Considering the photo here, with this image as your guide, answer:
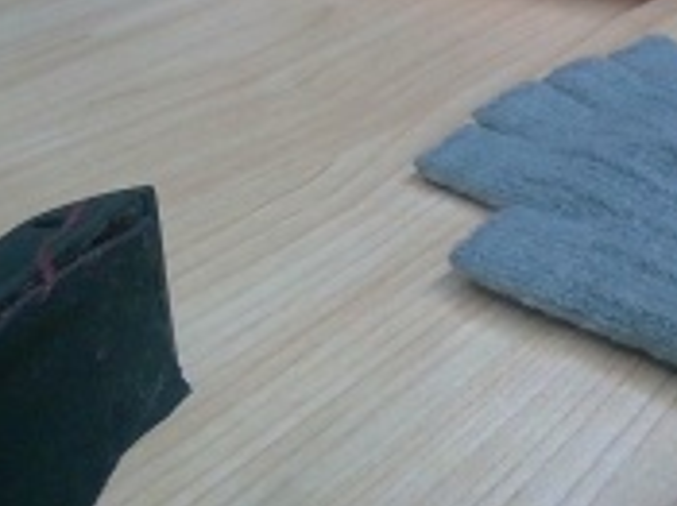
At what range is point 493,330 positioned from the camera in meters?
0.180

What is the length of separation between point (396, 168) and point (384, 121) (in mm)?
27

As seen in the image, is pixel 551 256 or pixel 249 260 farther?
pixel 249 260

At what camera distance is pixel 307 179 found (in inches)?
9.42

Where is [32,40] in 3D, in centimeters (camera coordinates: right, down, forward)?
(-11.8, -8.4, 35.3)

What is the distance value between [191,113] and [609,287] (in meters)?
0.162

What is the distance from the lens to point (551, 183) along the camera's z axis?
0.201 m

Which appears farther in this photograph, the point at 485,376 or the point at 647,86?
the point at 647,86

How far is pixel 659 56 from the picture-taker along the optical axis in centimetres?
23.8

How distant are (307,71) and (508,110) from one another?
0.286 ft

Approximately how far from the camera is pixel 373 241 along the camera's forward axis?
21.2cm

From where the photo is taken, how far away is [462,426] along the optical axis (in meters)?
0.162

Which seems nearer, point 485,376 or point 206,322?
point 485,376

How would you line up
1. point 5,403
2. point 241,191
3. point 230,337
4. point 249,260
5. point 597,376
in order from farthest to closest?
point 241,191, point 249,260, point 230,337, point 597,376, point 5,403

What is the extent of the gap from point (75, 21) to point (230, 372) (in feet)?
0.754

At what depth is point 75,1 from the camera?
38.1 cm

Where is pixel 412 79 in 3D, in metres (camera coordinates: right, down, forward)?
(0.025, -0.058, 0.277)

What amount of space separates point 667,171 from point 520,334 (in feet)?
0.185

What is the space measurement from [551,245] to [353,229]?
0.182 feet

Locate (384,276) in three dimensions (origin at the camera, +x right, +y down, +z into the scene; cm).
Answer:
(1.2, 0.5, 20.2)

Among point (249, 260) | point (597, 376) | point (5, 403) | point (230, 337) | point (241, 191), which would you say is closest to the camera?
point (5, 403)

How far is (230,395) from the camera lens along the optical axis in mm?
182

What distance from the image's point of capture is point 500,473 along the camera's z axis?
6.01 inches
